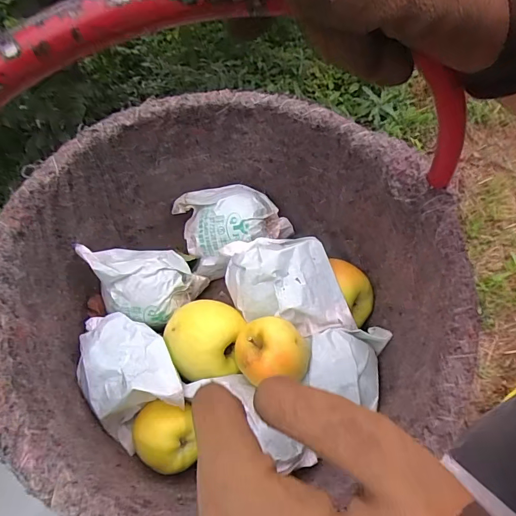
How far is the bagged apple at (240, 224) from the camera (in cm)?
48.7
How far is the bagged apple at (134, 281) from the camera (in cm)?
43.5
